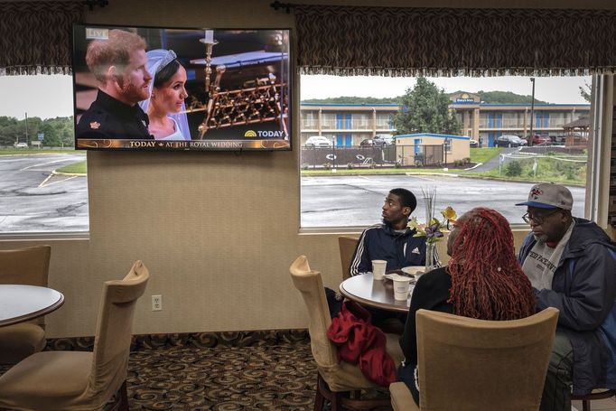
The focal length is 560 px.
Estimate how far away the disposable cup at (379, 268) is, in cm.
313.5
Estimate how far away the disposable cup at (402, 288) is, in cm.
272.3
